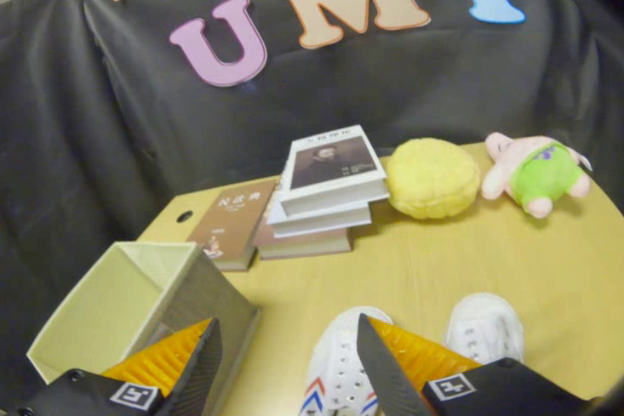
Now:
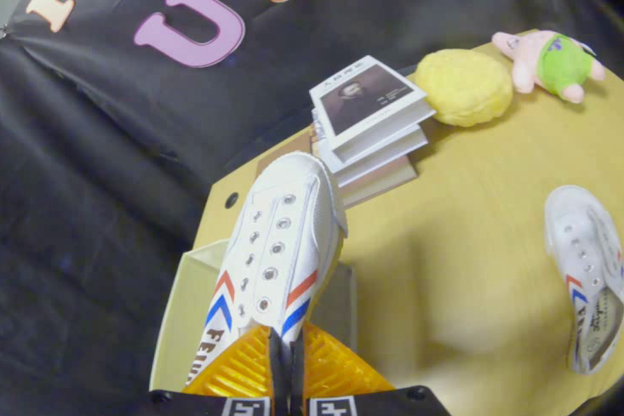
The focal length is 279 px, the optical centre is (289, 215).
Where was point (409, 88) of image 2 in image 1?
[373, 167]
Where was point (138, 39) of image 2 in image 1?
[173, 37]
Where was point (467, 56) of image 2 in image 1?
[447, 150]
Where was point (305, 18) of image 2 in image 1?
[322, 70]
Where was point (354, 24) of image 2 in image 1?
[366, 92]
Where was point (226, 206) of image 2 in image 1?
[178, 220]
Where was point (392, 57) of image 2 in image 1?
[381, 132]
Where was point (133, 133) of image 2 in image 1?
[128, 121]
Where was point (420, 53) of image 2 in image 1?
[409, 135]
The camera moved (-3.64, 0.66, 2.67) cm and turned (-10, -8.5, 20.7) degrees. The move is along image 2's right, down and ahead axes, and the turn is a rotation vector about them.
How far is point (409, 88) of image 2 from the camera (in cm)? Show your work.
Same point in image 1: (373, 167)
Lens distortion: too large to triangulate
Depth ≈ 35.1 cm
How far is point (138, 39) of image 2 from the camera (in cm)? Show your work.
Same point in image 1: (173, 37)
Lens distortion: too large to triangulate
Depth ≈ 60.0 cm
